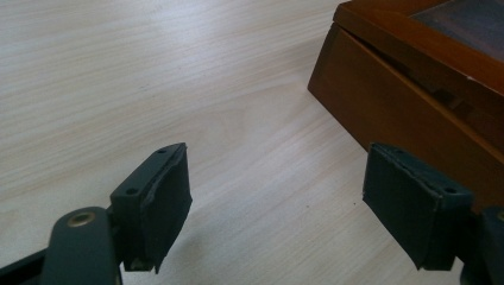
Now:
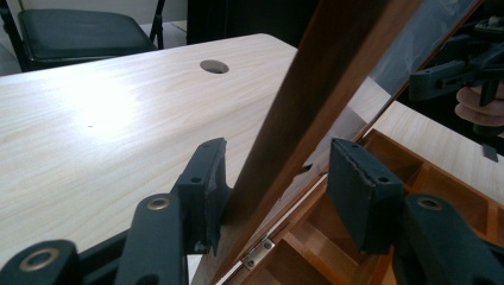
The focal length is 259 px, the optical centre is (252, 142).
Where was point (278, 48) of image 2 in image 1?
out of view
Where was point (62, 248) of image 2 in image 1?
on the gripper
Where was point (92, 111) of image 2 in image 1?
out of view
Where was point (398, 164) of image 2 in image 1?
out of view
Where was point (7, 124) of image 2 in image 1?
out of view
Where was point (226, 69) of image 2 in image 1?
out of view
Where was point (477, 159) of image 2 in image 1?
out of view
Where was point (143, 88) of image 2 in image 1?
out of view
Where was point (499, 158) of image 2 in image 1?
out of view
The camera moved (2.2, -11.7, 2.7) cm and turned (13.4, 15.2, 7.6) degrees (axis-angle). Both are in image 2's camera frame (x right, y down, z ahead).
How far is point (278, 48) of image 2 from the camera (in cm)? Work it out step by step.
Same point in image 1: out of view, so can't triangulate
Depth ~ 57.4 cm
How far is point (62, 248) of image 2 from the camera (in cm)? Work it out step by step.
Same point in image 1: it moves with the camera, so can't triangulate
Depth ~ 5.3 cm
